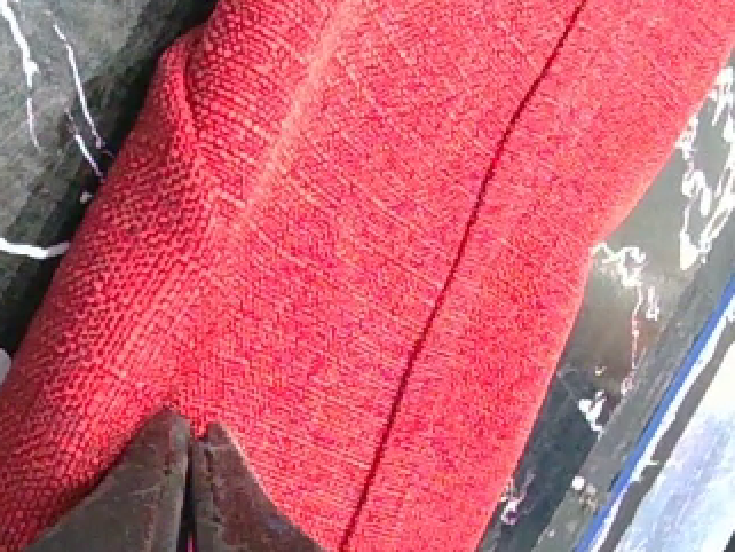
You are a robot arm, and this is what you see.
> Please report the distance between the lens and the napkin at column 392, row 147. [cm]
About 16.3 cm.
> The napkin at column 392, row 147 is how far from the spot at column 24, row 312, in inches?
About 2.7 in.
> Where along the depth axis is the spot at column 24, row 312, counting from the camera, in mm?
About 119 mm.
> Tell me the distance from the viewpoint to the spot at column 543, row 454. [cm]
About 32.7 cm.
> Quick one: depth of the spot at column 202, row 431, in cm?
About 13.9 cm.
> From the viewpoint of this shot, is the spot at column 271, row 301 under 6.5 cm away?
Nope.
